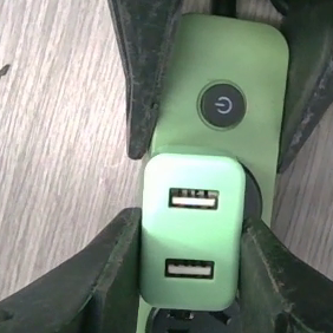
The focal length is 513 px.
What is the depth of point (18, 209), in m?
0.220
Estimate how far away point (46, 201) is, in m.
0.219
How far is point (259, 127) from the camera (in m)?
0.181
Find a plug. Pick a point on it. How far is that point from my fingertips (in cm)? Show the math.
Where the fingertips would meet: pixel (187, 224), depth: about 14.9 cm
Plug: pixel (186, 233), depth: about 12.9 cm
Ahead = object depth - fingertip depth = 12.9 - 14.9 = -2.0 cm
Right of the fingertips: about 0.0 cm
Down from the fingertips: about 0.0 cm
Total distance = sqrt(ahead^2 + right^2 + down^2) = sqrt((-2.0)^2 + 0.0^2 + 0.0^2) = 2.0 cm
